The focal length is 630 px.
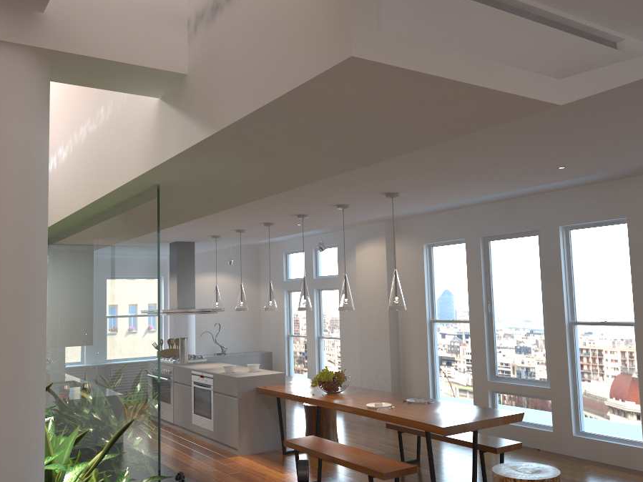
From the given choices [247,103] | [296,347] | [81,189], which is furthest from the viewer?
[296,347]

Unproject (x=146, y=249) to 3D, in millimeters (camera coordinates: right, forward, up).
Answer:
(-948, 3433, -44)

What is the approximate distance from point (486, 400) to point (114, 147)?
215 inches

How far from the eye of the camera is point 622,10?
242cm

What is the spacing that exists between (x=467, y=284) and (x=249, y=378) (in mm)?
2886

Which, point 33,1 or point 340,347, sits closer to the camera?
point 33,1

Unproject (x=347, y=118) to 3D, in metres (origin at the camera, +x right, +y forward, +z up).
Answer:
(0.09, 2.22, 0.43)

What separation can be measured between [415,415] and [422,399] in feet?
2.21

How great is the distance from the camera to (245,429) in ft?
22.6

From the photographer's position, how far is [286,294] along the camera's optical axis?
37.0ft

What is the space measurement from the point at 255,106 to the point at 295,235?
27.3 feet

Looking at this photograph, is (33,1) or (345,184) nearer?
(33,1)

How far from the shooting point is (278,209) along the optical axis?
6126mm

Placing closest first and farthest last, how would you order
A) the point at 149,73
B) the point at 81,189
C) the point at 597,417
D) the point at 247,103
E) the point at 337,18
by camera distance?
the point at 337,18 < the point at 247,103 < the point at 149,73 < the point at 81,189 < the point at 597,417

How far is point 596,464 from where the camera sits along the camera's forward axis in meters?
6.07

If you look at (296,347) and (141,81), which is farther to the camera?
(296,347)

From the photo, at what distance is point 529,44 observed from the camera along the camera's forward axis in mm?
2285

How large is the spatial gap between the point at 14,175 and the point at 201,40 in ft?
2.84

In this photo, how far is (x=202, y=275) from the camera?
449 inches

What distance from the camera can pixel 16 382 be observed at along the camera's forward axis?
7.12 ft

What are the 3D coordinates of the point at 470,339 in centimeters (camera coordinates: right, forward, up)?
(180, 769, -119)

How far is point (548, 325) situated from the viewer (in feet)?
21.9

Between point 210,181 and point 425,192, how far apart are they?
258cm
